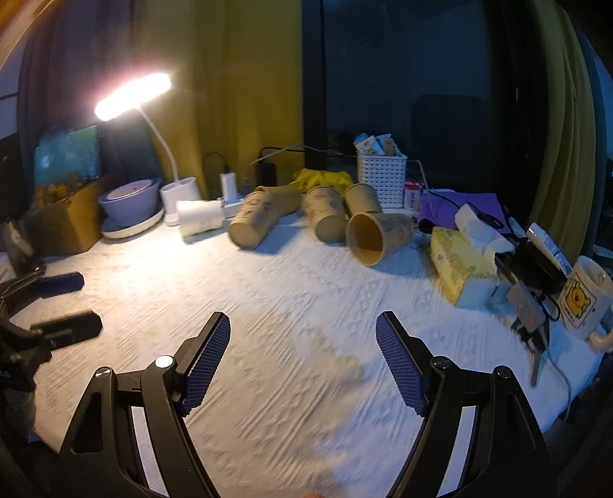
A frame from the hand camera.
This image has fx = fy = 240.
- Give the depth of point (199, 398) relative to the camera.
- 6.9 centimeters
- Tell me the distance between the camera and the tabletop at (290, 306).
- 26.1 centimeters
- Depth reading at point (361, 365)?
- 19.0 centimeters
